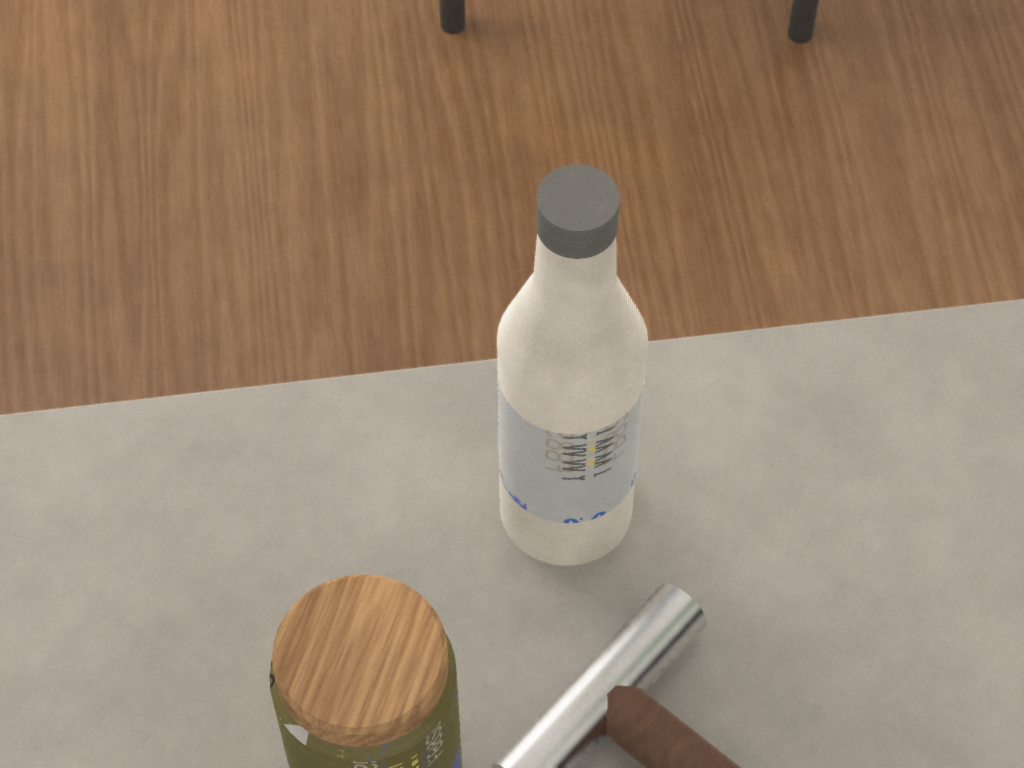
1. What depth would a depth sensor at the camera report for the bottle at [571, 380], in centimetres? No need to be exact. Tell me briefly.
Approximately 81 cm.
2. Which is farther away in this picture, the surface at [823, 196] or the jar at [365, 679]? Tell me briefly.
the surface at [823, 196]
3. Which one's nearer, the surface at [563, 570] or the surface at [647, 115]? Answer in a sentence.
The surface at [563, 570] is in front.
